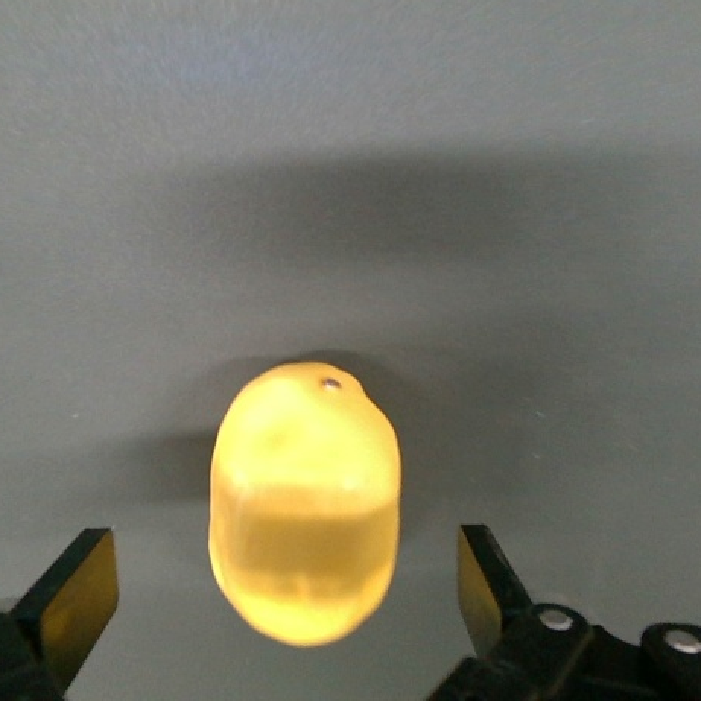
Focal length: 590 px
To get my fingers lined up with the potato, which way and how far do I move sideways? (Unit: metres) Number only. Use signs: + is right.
0.005
